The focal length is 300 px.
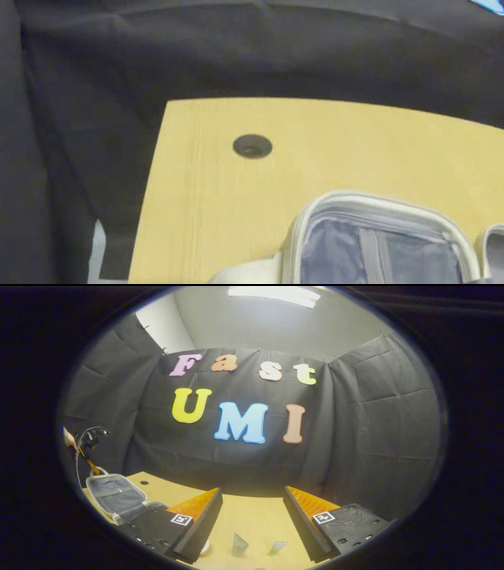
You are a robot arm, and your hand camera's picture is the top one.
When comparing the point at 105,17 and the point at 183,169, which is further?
the point at 105,17

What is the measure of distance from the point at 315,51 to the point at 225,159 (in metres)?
0.478

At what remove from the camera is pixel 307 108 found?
2.148 feet

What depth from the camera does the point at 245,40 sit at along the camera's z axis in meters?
0.758

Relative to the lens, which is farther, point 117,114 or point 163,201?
point 117,114

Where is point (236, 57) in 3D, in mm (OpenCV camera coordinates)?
(-34, -263, 782)

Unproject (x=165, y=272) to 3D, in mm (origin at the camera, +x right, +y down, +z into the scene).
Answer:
(-104, 177, 316)

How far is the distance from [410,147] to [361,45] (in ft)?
1.188

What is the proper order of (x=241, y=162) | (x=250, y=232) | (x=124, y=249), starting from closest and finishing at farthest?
(x=250, y=232), (x=241, y=162), (x=124, y=249)

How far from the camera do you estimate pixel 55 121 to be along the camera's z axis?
0.806 m

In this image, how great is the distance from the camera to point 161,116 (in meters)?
0.865

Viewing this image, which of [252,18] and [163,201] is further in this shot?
[252,18]

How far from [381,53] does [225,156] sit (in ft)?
1.980

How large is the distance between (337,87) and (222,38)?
345 mm

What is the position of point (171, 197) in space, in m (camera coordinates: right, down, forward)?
(-0.119, 0.092, 0.422)

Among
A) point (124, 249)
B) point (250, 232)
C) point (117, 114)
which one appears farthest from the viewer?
point (124, 249)

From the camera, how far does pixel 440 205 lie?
1.509 feet

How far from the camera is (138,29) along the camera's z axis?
2.337 feet

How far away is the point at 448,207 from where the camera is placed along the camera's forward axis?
460 millimetres

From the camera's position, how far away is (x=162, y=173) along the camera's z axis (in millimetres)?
463

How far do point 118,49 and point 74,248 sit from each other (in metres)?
0.741

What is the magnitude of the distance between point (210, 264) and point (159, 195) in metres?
0.149

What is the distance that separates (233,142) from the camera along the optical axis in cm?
54.1
